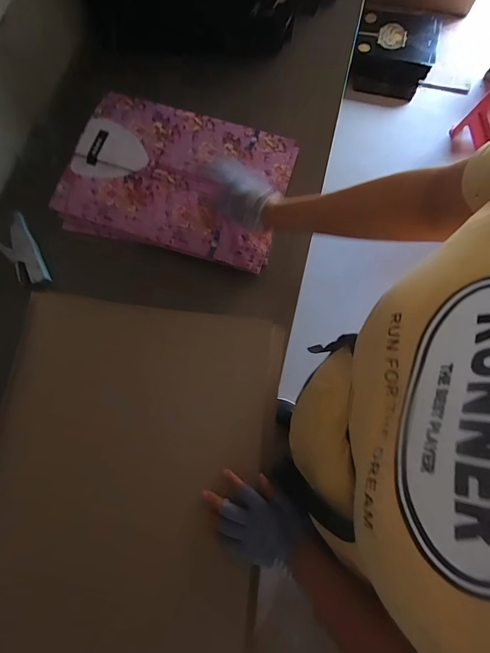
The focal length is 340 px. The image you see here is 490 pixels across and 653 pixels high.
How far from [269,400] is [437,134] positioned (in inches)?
63.68

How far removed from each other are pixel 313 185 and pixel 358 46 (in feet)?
2.63

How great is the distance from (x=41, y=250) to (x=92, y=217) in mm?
111

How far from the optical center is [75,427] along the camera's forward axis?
23.97 inches

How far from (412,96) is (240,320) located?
160.5cm

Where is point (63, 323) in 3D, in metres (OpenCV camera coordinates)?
(-0.361, -0.005, 0.665)

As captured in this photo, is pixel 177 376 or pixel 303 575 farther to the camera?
pixel 177 376

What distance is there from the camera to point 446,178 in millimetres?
376

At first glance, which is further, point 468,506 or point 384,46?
point 384,46

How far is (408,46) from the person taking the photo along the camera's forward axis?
148.7cm

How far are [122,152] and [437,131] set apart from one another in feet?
5.15

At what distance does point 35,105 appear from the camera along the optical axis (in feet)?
2.33

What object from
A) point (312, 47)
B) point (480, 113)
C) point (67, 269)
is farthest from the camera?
point (480, 113)

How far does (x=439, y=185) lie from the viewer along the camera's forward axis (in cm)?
38.1

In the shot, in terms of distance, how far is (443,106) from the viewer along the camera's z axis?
1.56 meters

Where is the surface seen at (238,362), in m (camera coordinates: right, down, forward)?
(-0.013, 0.074, 0.697)

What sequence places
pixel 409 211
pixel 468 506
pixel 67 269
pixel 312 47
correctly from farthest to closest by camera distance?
1. pixel 312 47
2. pixel 67 269
3. pixel 409 211
4. pixel 468 506

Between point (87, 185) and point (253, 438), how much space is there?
570 millimetres

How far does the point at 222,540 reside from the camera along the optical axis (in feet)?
1.53

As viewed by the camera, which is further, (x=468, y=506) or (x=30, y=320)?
(x=30, y=320)

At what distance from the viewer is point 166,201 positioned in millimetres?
611

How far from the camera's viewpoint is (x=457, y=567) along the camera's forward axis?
0.15 meters

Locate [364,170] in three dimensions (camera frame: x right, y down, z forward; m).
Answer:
(0.590, -0.771, 1.655)
